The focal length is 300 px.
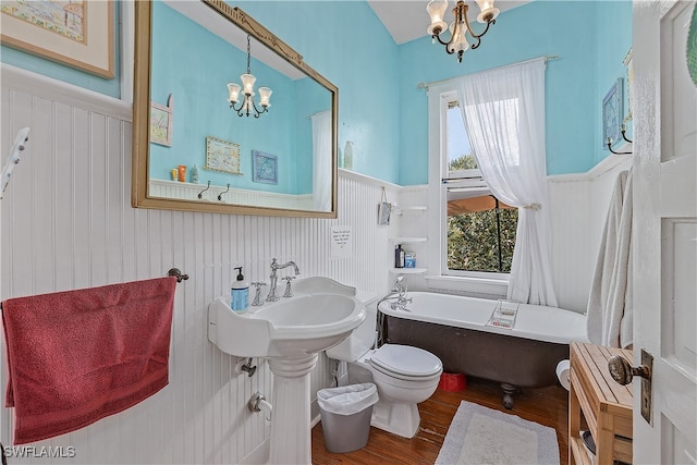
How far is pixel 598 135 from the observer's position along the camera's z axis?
2305 mm

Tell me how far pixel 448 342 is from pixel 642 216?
177 cm

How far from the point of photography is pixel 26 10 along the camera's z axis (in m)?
0.79

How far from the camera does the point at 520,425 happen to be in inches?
73.1

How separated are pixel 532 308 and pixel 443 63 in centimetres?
251

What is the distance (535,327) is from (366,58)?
8.76 ft

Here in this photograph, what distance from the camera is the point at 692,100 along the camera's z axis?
0.51 m

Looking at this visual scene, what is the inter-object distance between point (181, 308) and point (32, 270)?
452 millimetres

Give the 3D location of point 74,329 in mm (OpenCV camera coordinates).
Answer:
(-776, 275, 839)

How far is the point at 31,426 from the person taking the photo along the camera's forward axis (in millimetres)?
744

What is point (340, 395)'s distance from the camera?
1.74m

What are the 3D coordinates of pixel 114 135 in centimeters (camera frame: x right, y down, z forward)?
(-76, -32, 97)

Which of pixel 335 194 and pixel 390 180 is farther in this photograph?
pixel 390 180

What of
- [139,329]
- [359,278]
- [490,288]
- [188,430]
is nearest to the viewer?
[139,329]

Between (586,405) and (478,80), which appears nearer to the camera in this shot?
(586,405)

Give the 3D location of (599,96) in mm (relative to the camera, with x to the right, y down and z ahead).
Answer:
(1970, -1068, 2322)

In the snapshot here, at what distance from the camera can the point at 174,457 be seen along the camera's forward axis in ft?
3.73

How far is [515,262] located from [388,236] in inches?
46.7

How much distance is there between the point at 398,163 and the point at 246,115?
220 cm

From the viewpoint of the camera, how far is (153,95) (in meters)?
1.04

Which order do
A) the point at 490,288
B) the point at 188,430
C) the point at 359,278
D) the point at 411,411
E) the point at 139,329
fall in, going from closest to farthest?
the point at 139,329
the point at 188,430
the point at 411,411
the point at 359,278
the point at 490,288

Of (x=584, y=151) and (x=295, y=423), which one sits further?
(x=584, y=151)

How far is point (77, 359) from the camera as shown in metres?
0.84
